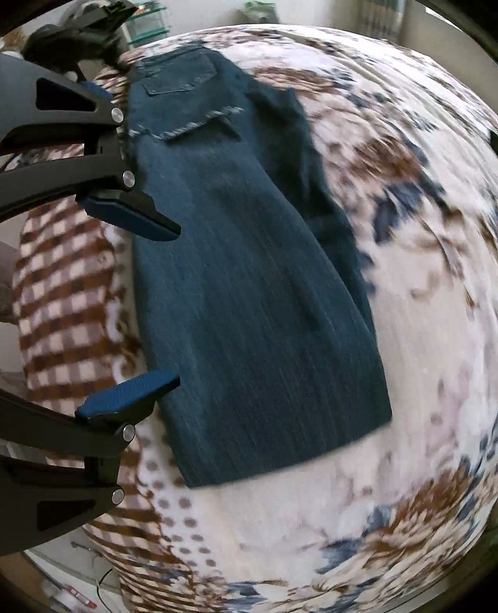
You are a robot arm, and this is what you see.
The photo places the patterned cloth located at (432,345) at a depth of 14.1 cm.
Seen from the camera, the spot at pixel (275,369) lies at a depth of 13.9 cm.
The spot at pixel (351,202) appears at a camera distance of 18.3 cm.
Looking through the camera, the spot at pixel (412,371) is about 14.0 cm away.
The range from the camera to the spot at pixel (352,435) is 13.0 cm.
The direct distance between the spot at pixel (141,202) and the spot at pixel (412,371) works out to 20.2 cm.
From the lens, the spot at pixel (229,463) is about 12.9 cm away.
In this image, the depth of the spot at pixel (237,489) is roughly 12.9 cm.
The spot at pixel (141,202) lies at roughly 8.1 cm from the camera.
